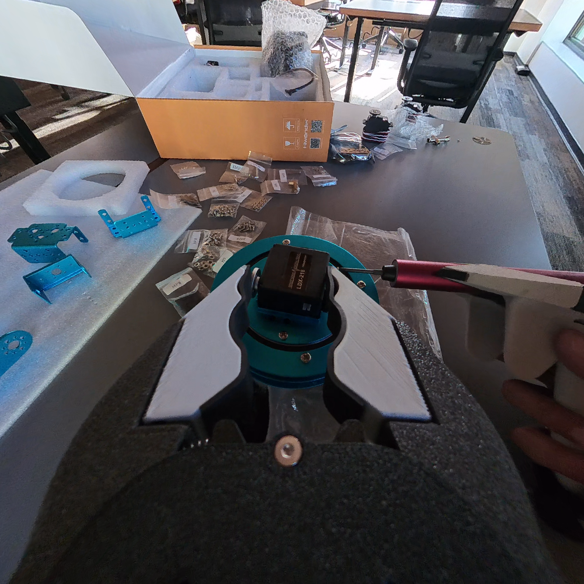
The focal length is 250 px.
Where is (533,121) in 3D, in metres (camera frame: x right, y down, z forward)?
(2.484, -1.755, 2.518)

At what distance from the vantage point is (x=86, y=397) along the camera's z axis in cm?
20.0

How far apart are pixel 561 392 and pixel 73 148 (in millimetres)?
699

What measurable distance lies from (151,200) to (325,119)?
0.282 meters

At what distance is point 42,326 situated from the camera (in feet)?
0.753

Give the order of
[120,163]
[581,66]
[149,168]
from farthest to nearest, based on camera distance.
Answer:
[581,66]
[149,168]
[120,163]

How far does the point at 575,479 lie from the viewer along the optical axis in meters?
0.146

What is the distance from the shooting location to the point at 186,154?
1.354 ft

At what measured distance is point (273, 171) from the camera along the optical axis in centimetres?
40.2

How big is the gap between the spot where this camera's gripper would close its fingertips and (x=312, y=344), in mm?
49

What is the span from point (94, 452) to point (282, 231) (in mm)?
293

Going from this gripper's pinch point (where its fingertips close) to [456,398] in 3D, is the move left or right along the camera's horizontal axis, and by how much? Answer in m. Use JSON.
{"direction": "right", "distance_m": 0.044}

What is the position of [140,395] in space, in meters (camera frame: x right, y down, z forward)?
(-0.041, 0.028, 0.066)

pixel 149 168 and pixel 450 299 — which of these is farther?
pixel 149 168

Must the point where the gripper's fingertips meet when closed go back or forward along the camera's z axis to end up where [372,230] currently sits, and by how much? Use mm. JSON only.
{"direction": "forward", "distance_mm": 174}

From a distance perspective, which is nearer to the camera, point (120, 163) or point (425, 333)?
point (425, 333)

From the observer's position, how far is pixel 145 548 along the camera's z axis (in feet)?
0.129

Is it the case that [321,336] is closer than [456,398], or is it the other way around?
[456,398]

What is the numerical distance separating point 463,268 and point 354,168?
0.332 metres

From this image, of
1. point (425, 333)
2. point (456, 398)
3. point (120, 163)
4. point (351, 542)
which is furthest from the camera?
point (120, 163)

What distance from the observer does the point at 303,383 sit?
151 mm

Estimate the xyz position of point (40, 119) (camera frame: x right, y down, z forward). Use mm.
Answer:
(-2245, -1544, 2188)

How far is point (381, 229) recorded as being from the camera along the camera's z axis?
328 millimetres

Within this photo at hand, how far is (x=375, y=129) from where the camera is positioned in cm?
46.2

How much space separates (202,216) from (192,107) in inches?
6.70

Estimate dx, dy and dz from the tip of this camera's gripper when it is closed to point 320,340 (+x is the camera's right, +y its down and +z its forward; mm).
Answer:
(18, 45, 2)

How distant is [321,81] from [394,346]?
571 millimetres
